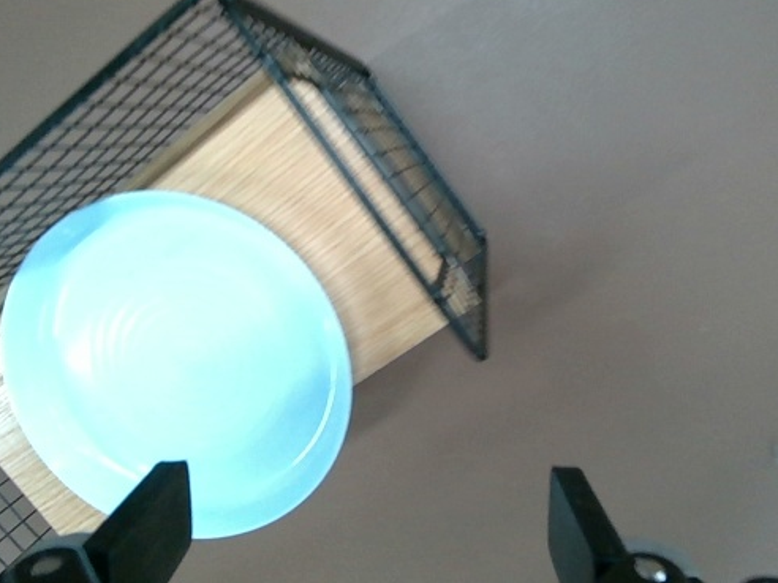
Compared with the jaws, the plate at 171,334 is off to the left.
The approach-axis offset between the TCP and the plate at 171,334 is 6.3 in.
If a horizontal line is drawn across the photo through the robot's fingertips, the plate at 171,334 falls above it.
